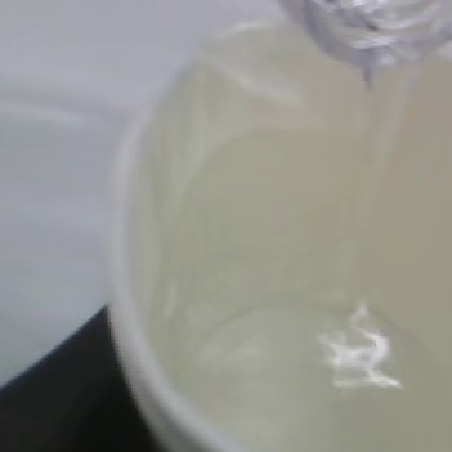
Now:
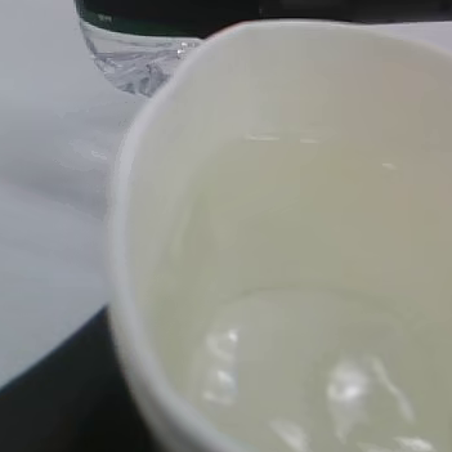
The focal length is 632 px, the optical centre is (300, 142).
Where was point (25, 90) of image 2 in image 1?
out of view
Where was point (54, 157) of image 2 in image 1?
out of view
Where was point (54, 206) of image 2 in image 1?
out of view
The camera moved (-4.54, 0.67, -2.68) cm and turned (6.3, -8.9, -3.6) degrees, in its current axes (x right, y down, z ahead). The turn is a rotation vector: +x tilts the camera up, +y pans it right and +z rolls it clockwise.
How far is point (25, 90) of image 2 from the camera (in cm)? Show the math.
Match in image 1: out of view, so can't triangulate
Estimated depth ≈ 31.8 cm
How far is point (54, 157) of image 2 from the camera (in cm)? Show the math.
Match in image 1: out of view, so can't triangulate
Estimated depth ≈ 28.0 cm
